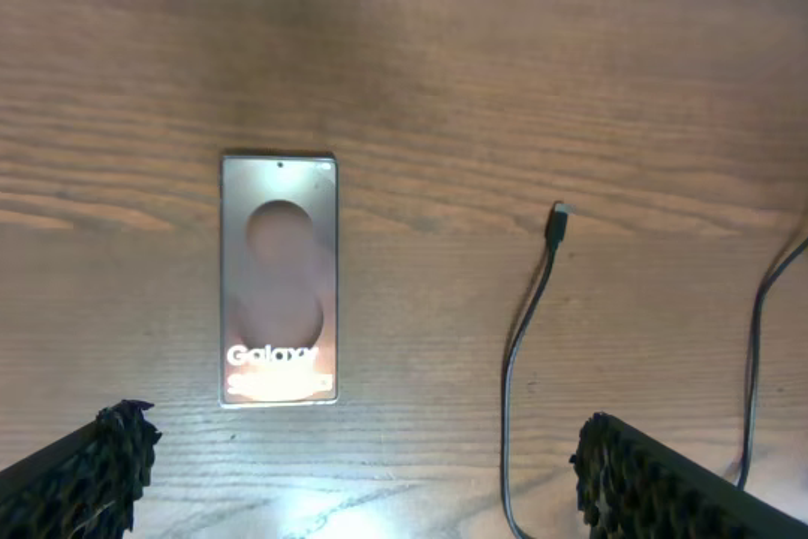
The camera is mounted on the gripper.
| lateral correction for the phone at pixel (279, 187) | left |
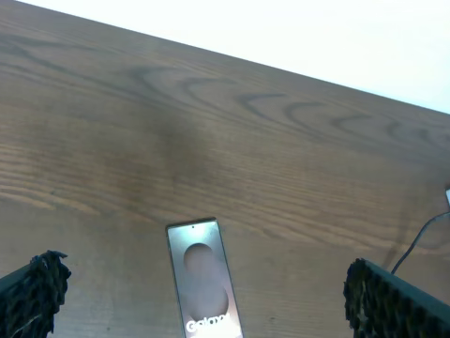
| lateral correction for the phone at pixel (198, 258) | left |
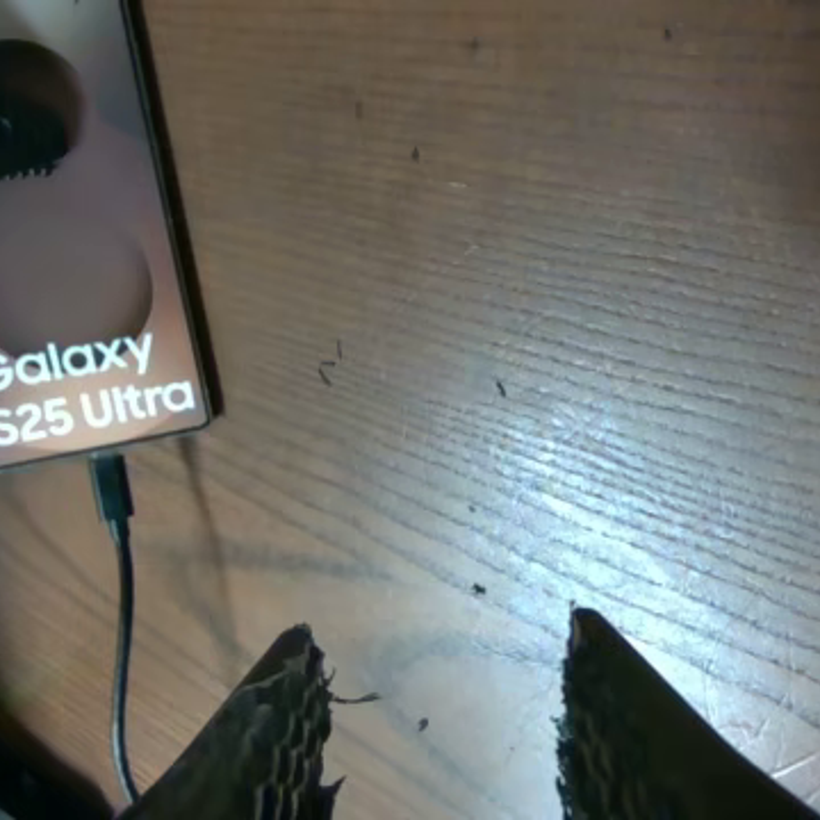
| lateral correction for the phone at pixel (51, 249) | left |
